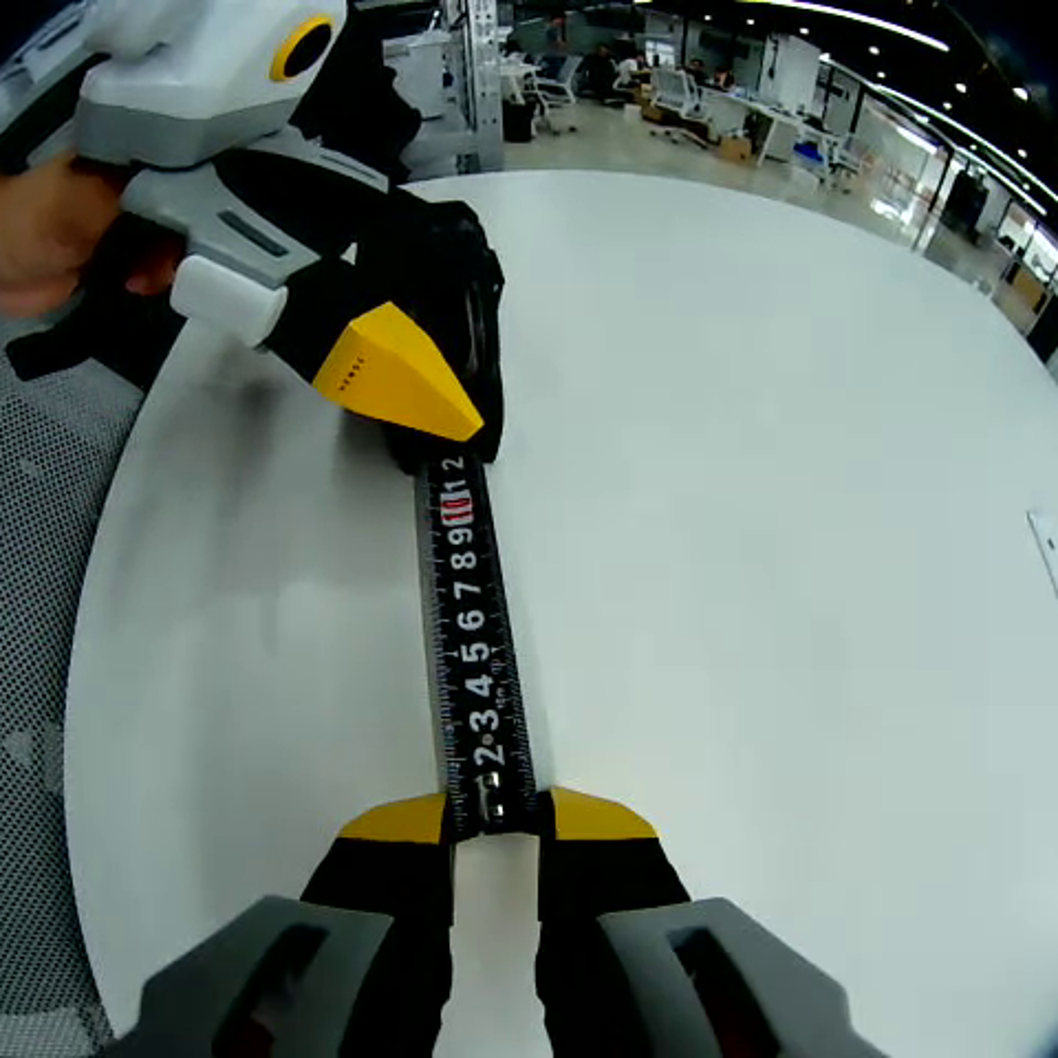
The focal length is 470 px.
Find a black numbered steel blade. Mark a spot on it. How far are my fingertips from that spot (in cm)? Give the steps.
Where the fingertips would meet: pixel (511, 773), depth ≈ 12.5 cm
Black numbered steel blade: pixel (490, 787), depth ≈ 10.6 cm
Ahead = object depth − fingertip depth = 10.6 − 12.5 = -1.9 cm
Right of the fingertips ≈ -0.6 cm
Down from the fingertips ≈ -0.5 cm
Distance = √(ahead² + right² + down²) = √((-1.9)² + (-0.6)² + (-0.5)²) = 2.1 cm
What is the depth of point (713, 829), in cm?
11.5
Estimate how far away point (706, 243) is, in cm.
25.4
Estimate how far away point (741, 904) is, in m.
0.10
